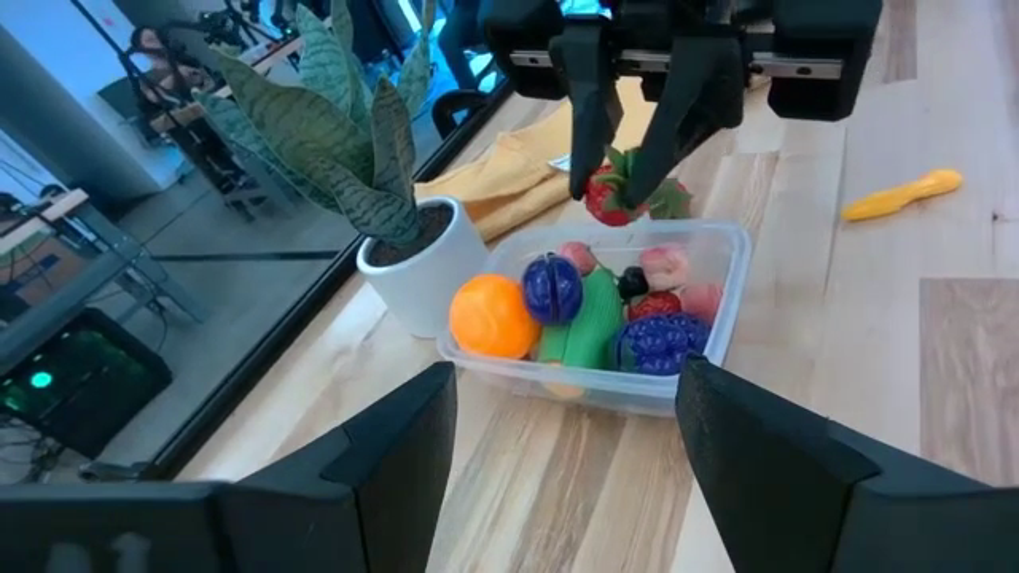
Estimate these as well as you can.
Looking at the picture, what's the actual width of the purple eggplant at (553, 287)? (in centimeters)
3.2 cm.
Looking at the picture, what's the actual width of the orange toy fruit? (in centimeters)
5.4 cm.
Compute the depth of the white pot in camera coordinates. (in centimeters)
38.2 cm.
